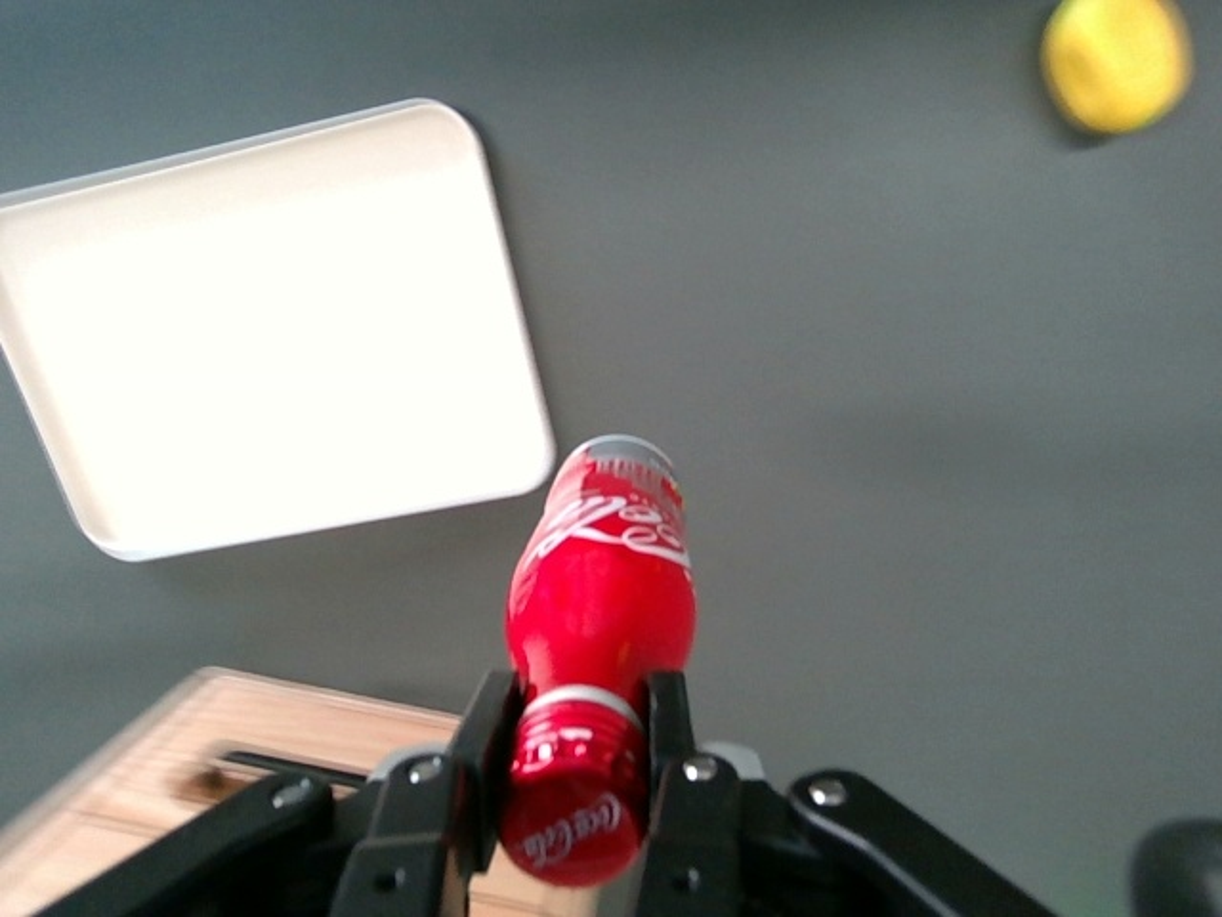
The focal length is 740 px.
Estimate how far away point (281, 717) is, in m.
0.56
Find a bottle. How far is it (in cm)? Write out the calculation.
Pixel: (600, 616)
Endpoints: (513, 658), (683, 663)
Size in the image = √((683 - 513)² + (663 - 658)²) = 170 px
Actual size ≈ 3.8 cm
Depth = focal length × actual size / size in the image = 740 × 3.8 / 170 = 16.5 cm
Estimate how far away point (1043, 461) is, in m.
0.50
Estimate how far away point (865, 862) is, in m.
0.09
